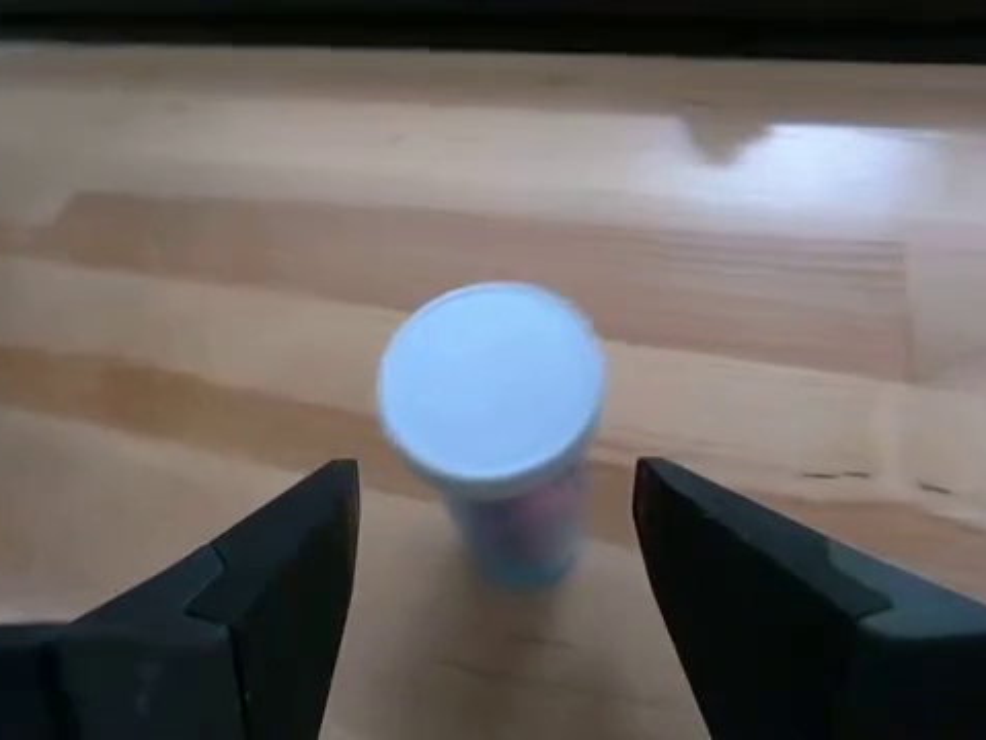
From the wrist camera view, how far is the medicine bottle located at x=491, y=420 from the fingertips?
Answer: The fingertips are 0.036 meters from the medicine bottle located at x=491, y=420.
